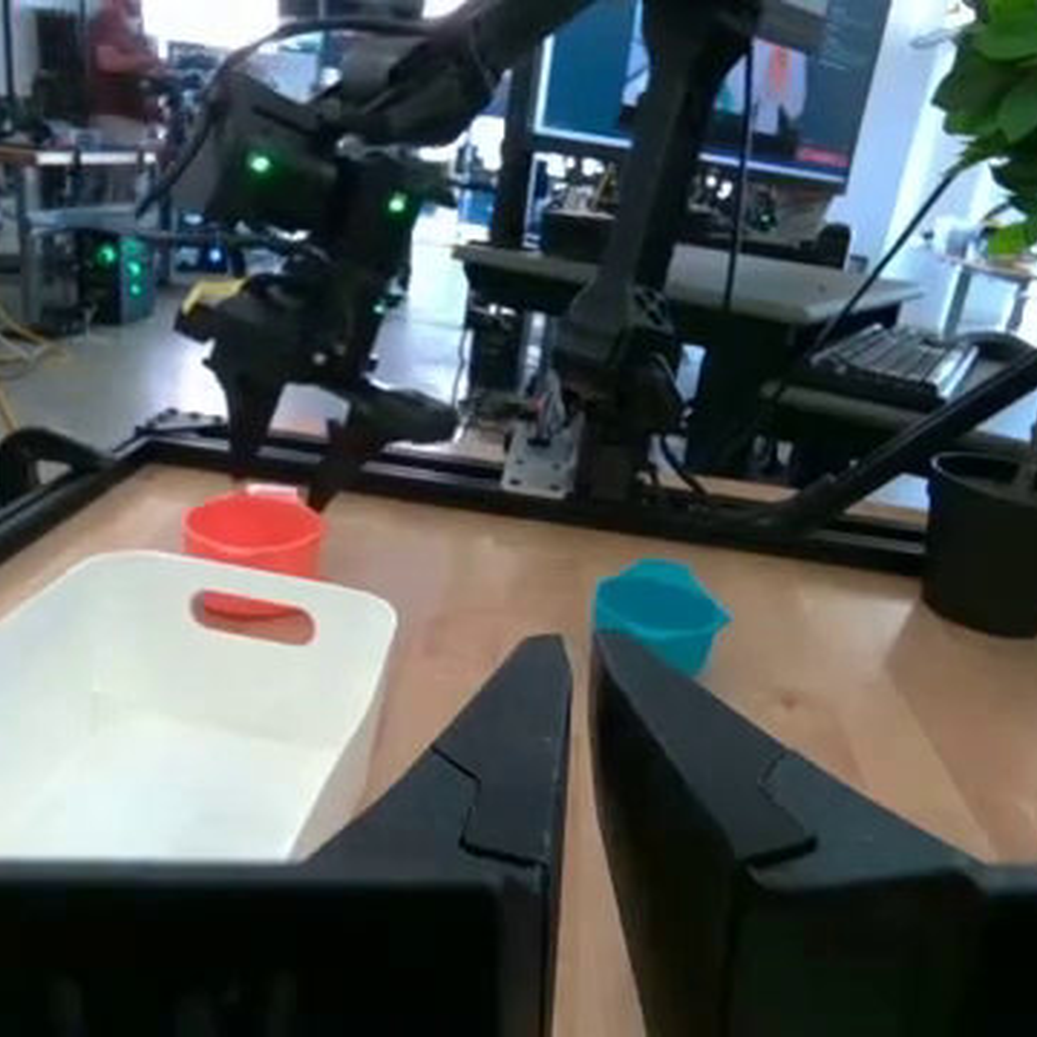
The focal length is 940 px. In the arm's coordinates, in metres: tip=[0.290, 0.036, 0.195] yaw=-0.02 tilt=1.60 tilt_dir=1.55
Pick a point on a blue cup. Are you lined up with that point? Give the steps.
Blue cup: pixel (658, 606)
Spot straight below the gripper: below the image
Offset right in the image ≈ 0.102 m
Offset up in the image ≈ 0.393 m
Image right, in the arm's axes = (cos(yaw), sin(yaw)) = (cos(-0.02), sin(-0.02)) = (1.000, -0.020)
Image up, in the arm's axes = (-sin(yaw), cos(yaw)) = (0.020, 1.000)
Move = offset right × image right + offset up × image up = 0.102 × (1.000, -0.020) + 0.393 × (0.020, 1.000) = (0.110, 0.391) m
New position = tip + move = (0.290, 0.036) + (0.110, 0.391) = (0.400, 0.427) m
Distance to move = √(0.110² + 0.391²) = 0.406 m
Lined up (within 0.02 m)? 0.406 ≥ 0.02, so no
